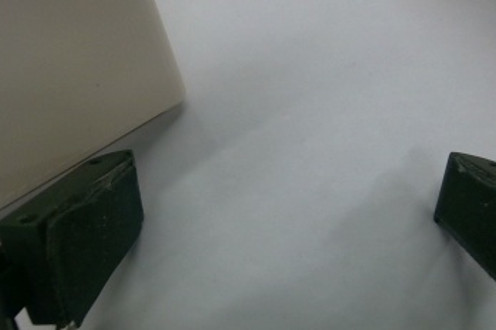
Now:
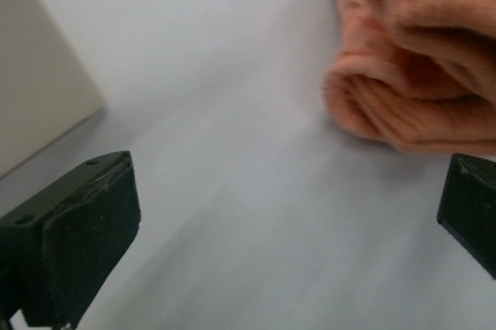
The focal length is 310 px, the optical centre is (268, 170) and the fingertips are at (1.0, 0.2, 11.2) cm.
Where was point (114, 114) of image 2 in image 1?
[197, 110]
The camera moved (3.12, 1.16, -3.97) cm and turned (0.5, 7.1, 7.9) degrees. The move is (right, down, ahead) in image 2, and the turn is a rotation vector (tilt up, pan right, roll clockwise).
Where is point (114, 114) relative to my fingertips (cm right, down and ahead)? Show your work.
Match in image 1: (197, 110)
Lens distortion: small
Without the rotation = (197, 110) rotated by (-0.5, -7.1, -7.9) degrees = (148, 124)
Shift in x = 148 - 114 = 34 px
Pixels from centre = 148 - 268 = -120 px
Depth = (focal length · move right - pixels from centre · move ahead) / shift = (310 · 3.12 - (-120) · (-3.97)) / 34 = (967.2 - 476.4) / 34 = 490.8 / 34 = 14.4 cm
Right of the camera = (x - centre x) · depth / focal length = (114 - 268) · 14.4 / 310 = -7.2 cm
Down from the camera = (y - centre y) · depth / focal length = (114 - 170) · 14.4 / 310 = -2.6 cm
Offset = (right, down, depth) - fingertips = (-7.2, -2.6, 14.4) - (1.0, 0.2, 11.2) = (-8.2, -2.8, 3.2) cm
Would the fingertips close on that exact spot? no
